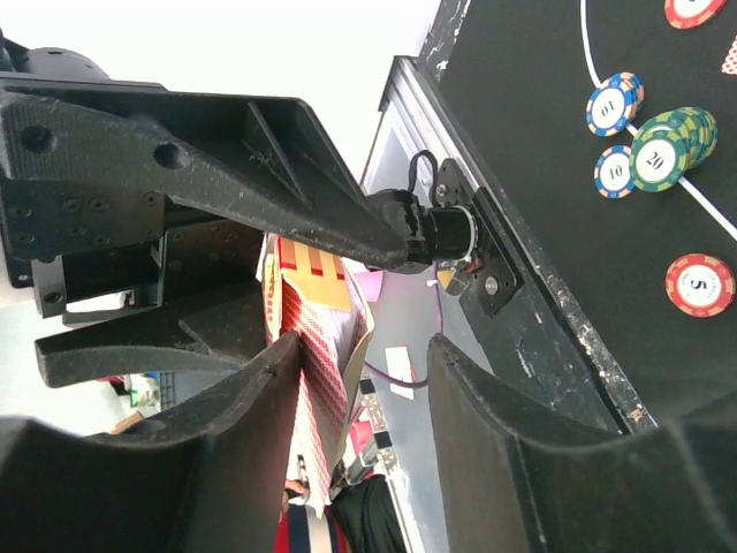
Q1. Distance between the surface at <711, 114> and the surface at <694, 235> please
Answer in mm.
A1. Looks like 76 millimeters.

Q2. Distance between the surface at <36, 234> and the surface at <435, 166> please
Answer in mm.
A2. Looks like 483 millimeters.

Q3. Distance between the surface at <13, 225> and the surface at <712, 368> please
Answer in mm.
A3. Looks like 380 millimeters.

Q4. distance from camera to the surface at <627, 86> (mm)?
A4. It's roughly 322 millimeters from the lens.

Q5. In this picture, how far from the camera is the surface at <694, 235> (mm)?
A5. Estimated at 298 millimeters.

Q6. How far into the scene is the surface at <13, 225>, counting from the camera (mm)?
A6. Roughly 142 millimeters from the viewpoint.

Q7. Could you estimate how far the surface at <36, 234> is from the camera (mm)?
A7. I'd say 147 millimeters.

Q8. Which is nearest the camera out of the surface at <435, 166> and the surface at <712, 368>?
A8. Closer: the surface at <712, 368>

